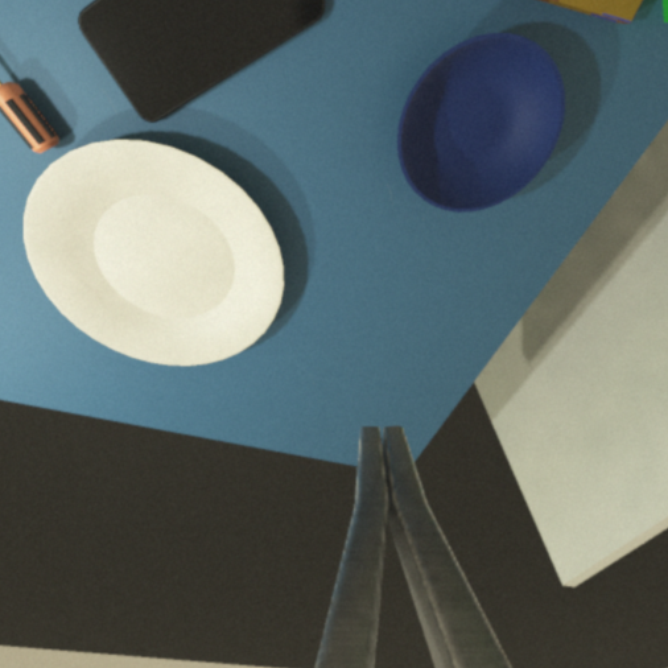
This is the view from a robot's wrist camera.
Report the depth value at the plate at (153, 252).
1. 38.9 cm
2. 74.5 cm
1
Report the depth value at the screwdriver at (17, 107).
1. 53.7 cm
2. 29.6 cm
2
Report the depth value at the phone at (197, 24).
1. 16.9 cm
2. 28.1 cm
2
